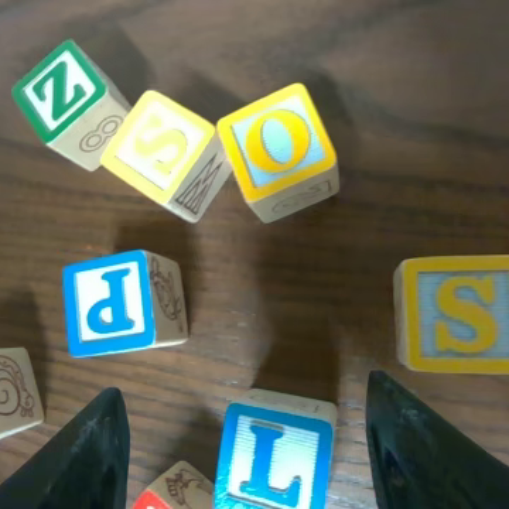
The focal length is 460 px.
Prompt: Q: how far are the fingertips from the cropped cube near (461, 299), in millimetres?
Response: Roughly 68 millimetres.

